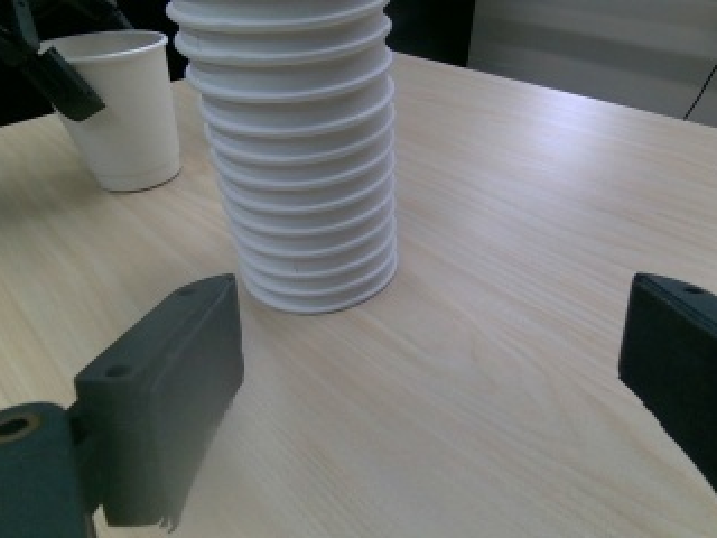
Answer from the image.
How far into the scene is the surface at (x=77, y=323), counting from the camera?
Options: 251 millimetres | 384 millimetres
251 millimetres
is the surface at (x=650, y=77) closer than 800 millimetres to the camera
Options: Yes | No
No
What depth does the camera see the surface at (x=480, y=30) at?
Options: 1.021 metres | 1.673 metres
1.673 metres
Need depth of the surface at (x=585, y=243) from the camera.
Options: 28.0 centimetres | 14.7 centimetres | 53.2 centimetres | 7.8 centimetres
28.0 centimetres
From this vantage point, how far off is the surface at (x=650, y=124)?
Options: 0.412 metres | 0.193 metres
0.412 metres
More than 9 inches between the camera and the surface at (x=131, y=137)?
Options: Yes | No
Yes
